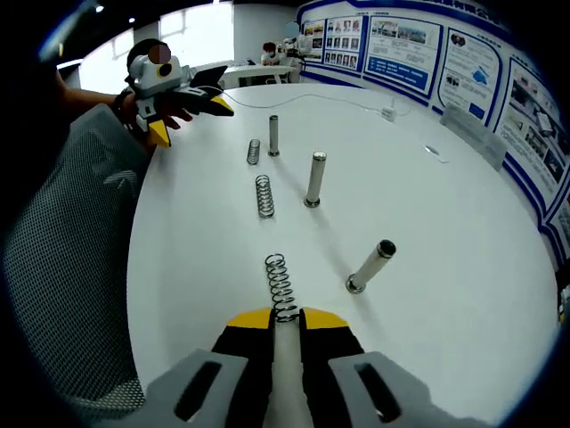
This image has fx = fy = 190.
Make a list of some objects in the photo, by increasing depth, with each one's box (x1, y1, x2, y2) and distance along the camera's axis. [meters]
1. metal rod: [346, 240, 396, 294], 0.132 m
2. metal spring: [265, 253, 298, 323], 0.141 m
3. metal rod: [305, 152, 327, 208], 0.190 m
4. metal spring: [255, 175, 274, 218], 0.199 m
5. metal rod: [268, 115, 280, 157], 0.250 m
6. metal spring: [247, 139, 260, 165], 0.261 m
7. white cable adapter: [381, 107, 396, 122], 0.409 m

